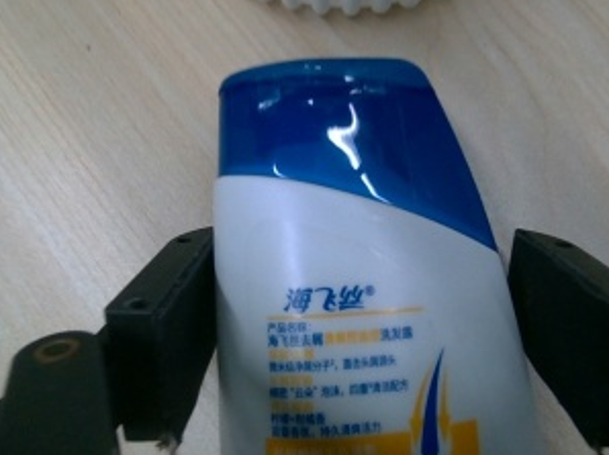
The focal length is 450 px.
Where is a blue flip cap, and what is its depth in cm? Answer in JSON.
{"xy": [336, 125], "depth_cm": 7.7}
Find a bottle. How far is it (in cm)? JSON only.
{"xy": [372, 366], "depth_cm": 7.1}
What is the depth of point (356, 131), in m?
0.077
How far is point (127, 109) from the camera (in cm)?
11.3
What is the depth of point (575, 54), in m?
0.114
